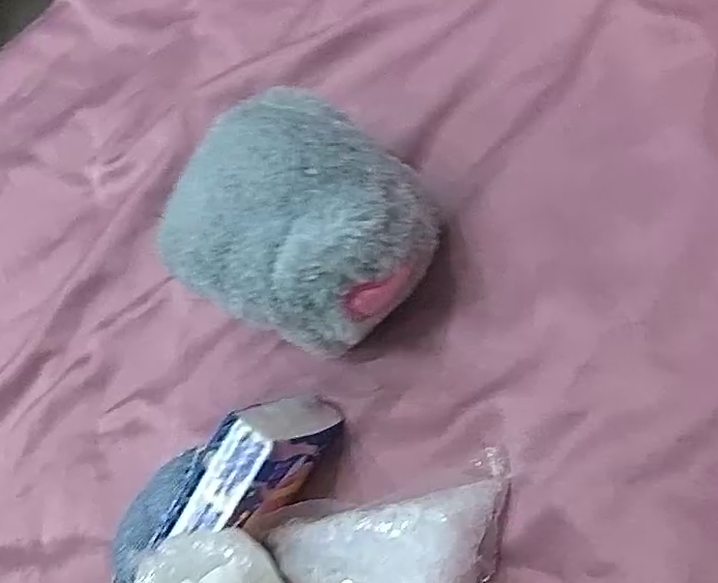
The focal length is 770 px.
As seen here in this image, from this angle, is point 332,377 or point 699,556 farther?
point 332,377

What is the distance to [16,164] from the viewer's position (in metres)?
0.485

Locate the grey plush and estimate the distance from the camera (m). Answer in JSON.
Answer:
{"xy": [301, 232], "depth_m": 0.209}

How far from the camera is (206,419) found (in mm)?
299

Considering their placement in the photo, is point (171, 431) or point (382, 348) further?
point (171, 431)

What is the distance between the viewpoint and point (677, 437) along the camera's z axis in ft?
0.604

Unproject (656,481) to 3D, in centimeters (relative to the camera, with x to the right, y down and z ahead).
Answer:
(7.6, 4.6, 18.3)

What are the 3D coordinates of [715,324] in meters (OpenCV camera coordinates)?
(0.094, 0.006, 0.190)

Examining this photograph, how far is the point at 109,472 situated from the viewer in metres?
0.333

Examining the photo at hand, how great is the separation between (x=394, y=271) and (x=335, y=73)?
0.135m

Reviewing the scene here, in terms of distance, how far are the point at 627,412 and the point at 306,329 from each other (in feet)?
0.306

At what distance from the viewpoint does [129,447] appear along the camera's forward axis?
328 mm

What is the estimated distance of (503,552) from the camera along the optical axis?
0.200 metres

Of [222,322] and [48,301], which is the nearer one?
[222,322]

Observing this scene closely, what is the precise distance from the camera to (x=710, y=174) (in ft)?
0.668

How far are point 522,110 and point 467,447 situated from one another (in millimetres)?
113

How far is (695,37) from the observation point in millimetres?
218

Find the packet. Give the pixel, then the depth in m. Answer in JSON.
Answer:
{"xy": [260, 465], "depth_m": 0.211}

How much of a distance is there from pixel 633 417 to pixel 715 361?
2.7 centimetres
